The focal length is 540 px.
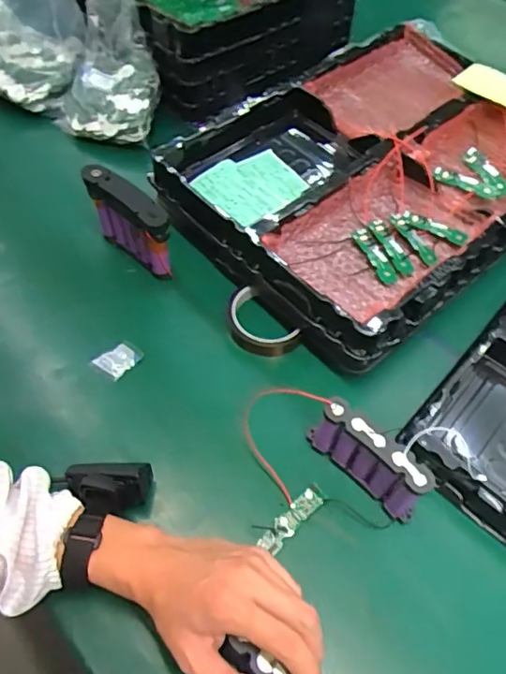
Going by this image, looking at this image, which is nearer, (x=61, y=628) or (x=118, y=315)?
(x=61, y=628)

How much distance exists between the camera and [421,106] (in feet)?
2.624

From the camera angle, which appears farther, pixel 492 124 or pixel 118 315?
pixel 492 124

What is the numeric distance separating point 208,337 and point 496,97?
523 millimetres

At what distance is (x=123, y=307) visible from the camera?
643mm

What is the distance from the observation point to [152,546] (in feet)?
1.397

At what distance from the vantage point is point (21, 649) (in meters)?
1.128

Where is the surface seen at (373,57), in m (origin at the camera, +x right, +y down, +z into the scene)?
(0.180, -0.418, 0.804)

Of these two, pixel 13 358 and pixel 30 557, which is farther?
pixel 13 358

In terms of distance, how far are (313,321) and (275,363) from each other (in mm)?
66

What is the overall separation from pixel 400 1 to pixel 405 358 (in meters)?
0.671

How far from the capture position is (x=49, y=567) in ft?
1.332

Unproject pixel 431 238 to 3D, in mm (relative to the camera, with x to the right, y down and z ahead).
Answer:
(210, -116, 633)

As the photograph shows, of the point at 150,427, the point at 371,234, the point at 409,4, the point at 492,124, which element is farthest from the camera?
the point at 409,4

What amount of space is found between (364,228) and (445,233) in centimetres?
9.5

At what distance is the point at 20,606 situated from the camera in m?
0.412

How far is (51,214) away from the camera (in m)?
0.743

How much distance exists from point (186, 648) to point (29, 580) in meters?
0.131

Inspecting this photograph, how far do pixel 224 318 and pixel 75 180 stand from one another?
13.62 inches

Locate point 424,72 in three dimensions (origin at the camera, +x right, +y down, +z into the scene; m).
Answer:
(0.261, -0.401, 0.816)

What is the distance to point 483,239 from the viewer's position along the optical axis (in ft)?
1.933

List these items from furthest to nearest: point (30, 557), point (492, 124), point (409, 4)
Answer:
point (409, 4), point (492, 124), point (30, 557)

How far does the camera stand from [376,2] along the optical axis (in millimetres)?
888
